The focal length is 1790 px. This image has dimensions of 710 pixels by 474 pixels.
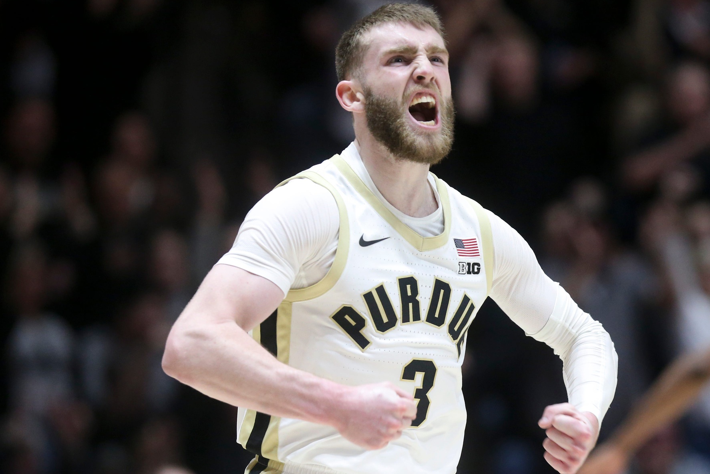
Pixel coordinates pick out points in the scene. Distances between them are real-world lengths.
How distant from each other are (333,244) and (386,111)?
0.83 m

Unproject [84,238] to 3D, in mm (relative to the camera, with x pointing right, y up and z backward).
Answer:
(-2323, -10, -15404)

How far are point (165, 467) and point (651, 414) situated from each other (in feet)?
26.9

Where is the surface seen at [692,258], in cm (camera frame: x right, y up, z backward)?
(294, -19, -1566)

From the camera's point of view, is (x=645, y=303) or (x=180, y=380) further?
(x=645, y=303)

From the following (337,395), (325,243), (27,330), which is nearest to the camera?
(337,395)

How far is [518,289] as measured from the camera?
801 cm

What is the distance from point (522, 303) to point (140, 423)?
282 inches

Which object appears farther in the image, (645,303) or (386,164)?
(645,303)

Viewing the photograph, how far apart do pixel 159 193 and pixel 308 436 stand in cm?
990

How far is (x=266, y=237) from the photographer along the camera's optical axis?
6.40m

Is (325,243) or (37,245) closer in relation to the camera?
(325,243)

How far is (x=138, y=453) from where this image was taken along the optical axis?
1423cm

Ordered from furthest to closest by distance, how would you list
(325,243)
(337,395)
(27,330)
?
(27,330) > (325,243) > (337,395)

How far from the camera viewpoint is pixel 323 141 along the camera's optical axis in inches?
639

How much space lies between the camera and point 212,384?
5851 millimetres

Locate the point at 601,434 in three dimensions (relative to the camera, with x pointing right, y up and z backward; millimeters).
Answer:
(1985, -1586, -14436)

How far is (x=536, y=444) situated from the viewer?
15.0 meters

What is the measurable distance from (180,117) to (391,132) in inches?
396

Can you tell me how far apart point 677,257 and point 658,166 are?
1289 mm

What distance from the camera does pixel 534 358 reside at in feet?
49.2

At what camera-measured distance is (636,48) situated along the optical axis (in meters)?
18.0

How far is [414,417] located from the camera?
18.7ft
